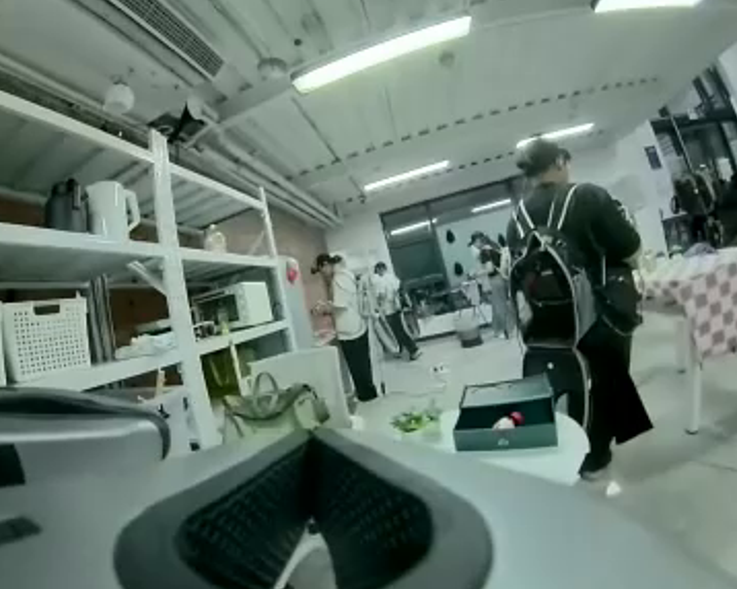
> Distance of the point at (515, 414) from the lens (cm)? Just the number.
74
> What's the depth to the point at (248, 307) (cm)? Just the number.
165
> How far is the point at (248, 307) to the point at (515, 414) (cm)? Just the number.
140
> how much further back is the point at (285, 169) compared to the point at (501, 68)
Give it in cm. Just the number.
112
> Depth ordering question: the point at (221, 165) in front of the point at (530, 165) relative to the camera?
no
> distance camera the point at (283, 328)
Give it in cm. Just the number.
195
